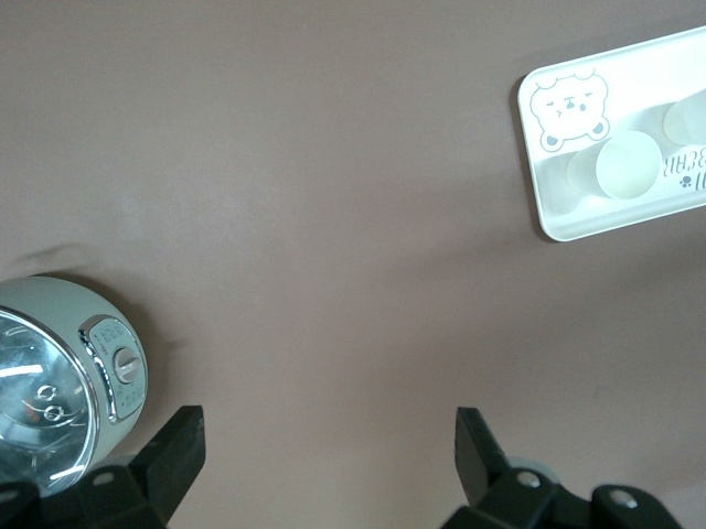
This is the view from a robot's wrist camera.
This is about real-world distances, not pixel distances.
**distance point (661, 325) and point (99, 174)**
Around 78.0 centimetres, point to point.

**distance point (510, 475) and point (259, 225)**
Around 48.2 centimetres, point to point.

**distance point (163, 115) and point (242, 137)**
Around 9.9 centimetres, point to point.

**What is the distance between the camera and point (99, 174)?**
53.1 centimetres from the camera.

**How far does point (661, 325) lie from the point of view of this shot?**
Estimated at 59.7 centimetres.

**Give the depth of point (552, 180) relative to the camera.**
Its depth is about 55.6 centimetres.

